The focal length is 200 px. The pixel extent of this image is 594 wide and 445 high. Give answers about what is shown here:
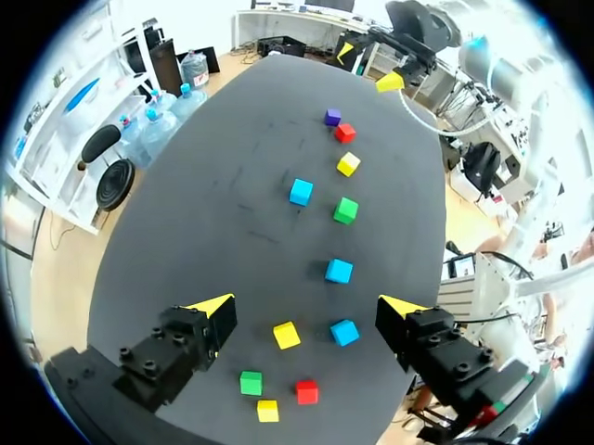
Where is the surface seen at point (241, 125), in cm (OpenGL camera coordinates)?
(-14.4, 22.6, -37.9)

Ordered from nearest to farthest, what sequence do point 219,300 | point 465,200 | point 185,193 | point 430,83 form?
point 219,300 → point 185,193 → point 465,200 → point 430,83

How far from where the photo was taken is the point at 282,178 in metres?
0.350

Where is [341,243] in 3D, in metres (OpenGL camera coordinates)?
(0.059, -0.029, -0.328)

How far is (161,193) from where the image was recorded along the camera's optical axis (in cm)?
30.0

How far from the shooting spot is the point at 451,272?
83.5 cm

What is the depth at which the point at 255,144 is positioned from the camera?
0.367m

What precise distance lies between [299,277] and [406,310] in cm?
23.1

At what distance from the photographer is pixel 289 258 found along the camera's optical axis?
1.003 ft

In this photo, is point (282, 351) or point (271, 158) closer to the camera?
point (282, 351)

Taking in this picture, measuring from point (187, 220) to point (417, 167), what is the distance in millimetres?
529

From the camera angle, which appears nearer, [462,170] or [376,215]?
[376,215]

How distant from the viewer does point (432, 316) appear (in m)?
0.064

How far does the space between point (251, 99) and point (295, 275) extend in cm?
44.1

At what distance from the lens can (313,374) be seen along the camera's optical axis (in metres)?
0.248

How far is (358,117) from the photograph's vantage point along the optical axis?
0.450 m

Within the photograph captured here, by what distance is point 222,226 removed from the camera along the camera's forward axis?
0.995ft

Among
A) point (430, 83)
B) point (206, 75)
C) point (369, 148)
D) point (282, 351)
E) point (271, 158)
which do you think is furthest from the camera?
point (430, 83)

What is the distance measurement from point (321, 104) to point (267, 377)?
1.999ft

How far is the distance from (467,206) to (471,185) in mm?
251

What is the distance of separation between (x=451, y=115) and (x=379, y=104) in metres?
2.596

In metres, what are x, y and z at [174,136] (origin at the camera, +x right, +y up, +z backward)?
(-0.305, 0.209, -0.344)

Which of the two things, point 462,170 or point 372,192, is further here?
point 462,170
